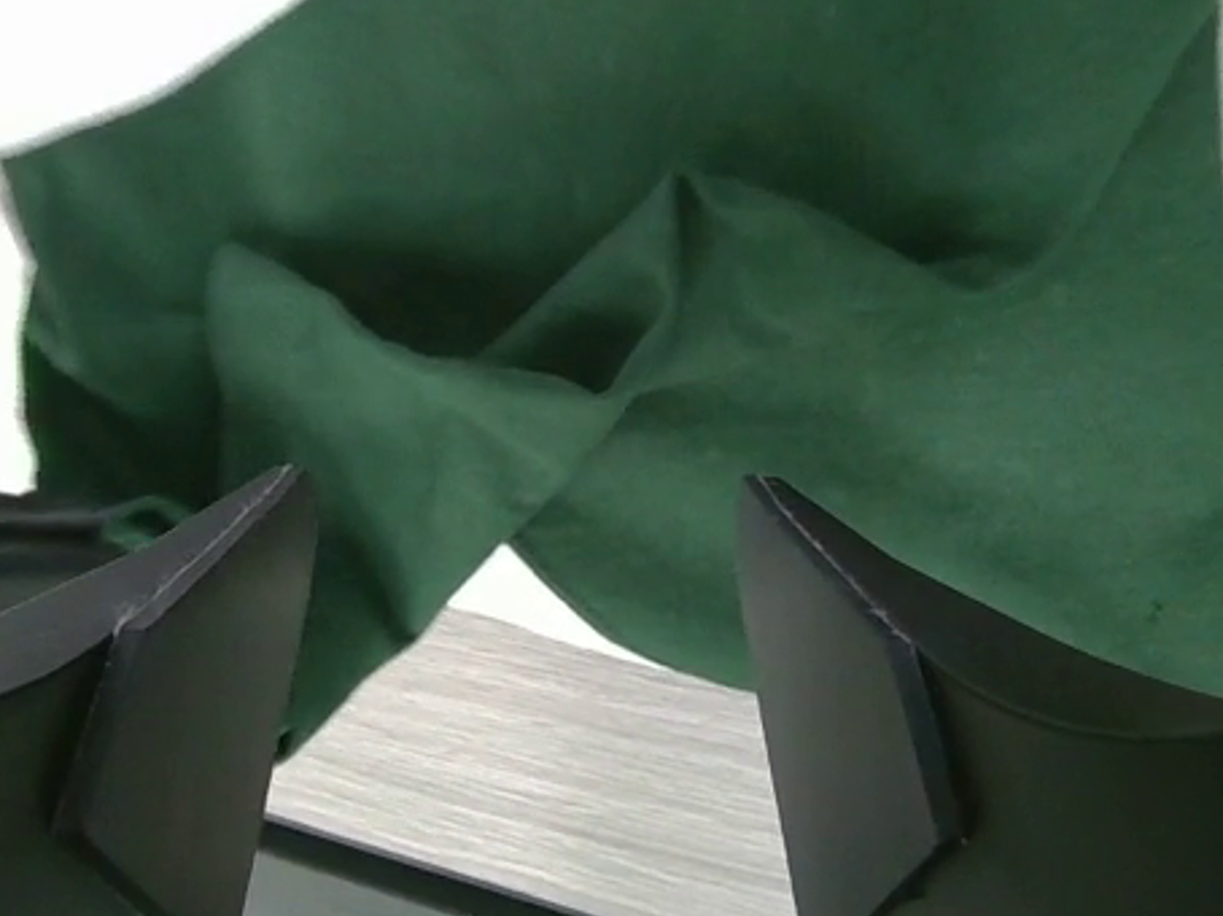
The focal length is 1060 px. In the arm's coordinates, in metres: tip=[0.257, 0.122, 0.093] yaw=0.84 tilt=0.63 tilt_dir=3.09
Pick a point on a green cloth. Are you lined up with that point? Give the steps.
Green cloth: pixel (804, 230)
Going straight down, the gripper lands at: (646, 356)
Error right in the picture ≈ 0.025 m
Error up in the picture ≈ 0.025 m
Picture right, in the arm's axes = (cos(yaw), sin(yaw)) = (cos(0.84), sin(0.84)) = (0.667, 0.745)
Picture up, in the arm's axes = (-sin(yaw), cos(yaw)) = (-0.745, 0.667)
Move = error right × picture right + error up × picture up = 0.025 × (0.667, 0.745) + 0.025 × (-0.745, 0.667) = (-0.002, 0.035) m
Goal = tip + move = (0.257, 0.122) + (-0.002, 0.035) = (0.255, 0.157) m
Length of the move = √((-0.002)² + 0.035²) = 0.035 m
Lined up (within 0.02 m)? 0.035 ≥ 0.02, so no
